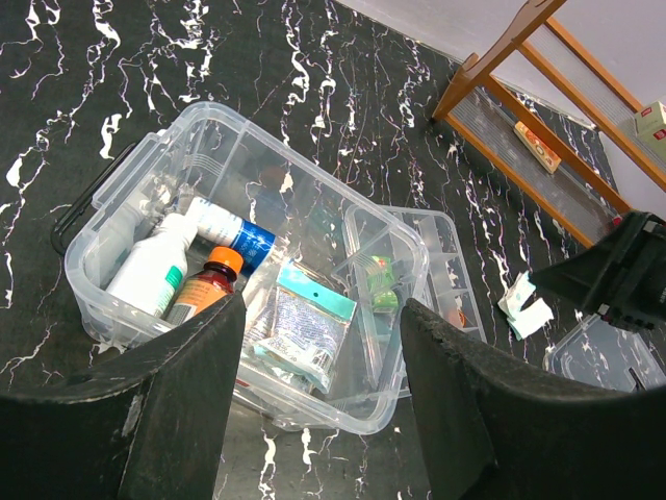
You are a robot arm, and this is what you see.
The camera sees the teal packet at x=313, y=315 at a depth of 34.7 cm.
The camera sees the white bottle at x=147, y=281 at a depth of 29.7 cm.
From the hand's current position, the white bottle at x=147, y=281 is to the left.
In the left-right direction, the teal packet at x=313, y=315 is displaced from the claw by 0.9 cm to the left.
